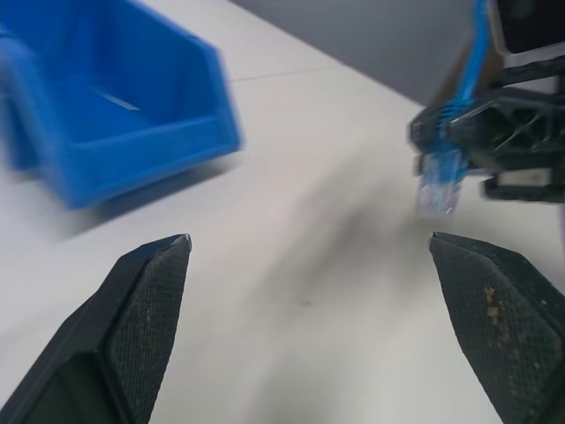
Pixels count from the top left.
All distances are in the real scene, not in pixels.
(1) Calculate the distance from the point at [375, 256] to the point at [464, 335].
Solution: 0.153 m
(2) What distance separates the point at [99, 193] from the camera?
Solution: 0.168 m
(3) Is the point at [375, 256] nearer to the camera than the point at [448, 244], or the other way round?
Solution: the point at [448, 244]
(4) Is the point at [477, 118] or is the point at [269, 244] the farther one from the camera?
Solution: the point at [269, 244]
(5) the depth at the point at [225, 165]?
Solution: 0.256 m
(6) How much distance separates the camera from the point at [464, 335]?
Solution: 0.084 m
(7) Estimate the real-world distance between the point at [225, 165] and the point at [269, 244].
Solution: 0.077 m
